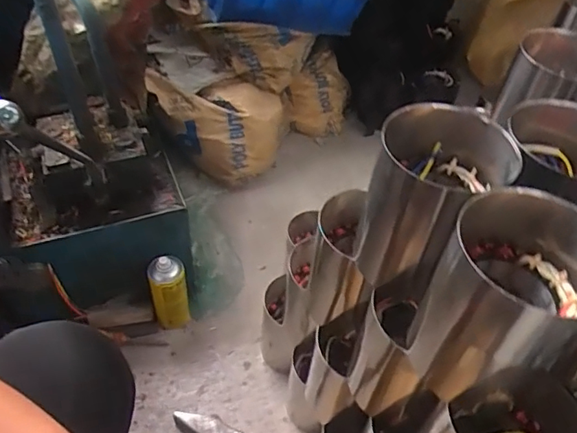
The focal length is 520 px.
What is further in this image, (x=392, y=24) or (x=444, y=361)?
(x=392, y=24)

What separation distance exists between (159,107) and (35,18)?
1.148 feet

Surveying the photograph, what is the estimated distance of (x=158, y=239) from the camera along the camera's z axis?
89.6 cm

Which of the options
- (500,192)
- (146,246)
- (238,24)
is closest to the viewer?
(500,192)

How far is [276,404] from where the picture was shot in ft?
3.033

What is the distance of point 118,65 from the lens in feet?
3.073

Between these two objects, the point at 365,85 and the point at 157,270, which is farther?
the point at 365,85

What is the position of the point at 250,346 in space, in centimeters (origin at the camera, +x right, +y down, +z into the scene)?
(-7.3, 25.1, 99.5)

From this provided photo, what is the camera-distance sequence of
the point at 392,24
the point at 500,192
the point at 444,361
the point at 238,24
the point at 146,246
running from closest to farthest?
the point at 500,192, the point at 444,361, the point at 146,246, the point at 238,24, the point at 392,24

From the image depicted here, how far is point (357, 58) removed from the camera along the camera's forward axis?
4.767 ft

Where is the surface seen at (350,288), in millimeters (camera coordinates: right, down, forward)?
(74, 87, 623)

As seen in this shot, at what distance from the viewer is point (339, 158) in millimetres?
1424

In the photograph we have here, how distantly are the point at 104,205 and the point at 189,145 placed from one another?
436mm

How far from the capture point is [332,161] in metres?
1.414

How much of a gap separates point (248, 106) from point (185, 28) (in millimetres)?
221

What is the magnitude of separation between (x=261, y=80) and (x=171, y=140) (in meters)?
0.262

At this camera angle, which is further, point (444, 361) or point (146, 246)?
point (146, 246)

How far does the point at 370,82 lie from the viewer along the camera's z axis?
1490mm

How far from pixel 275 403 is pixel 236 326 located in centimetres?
17.0

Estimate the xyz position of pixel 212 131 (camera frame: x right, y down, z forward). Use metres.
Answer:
(-0.179, -0.199, 1.201)

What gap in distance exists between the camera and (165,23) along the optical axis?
44.08 inches

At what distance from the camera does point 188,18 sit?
109.6cm

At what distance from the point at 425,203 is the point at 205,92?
858 mm
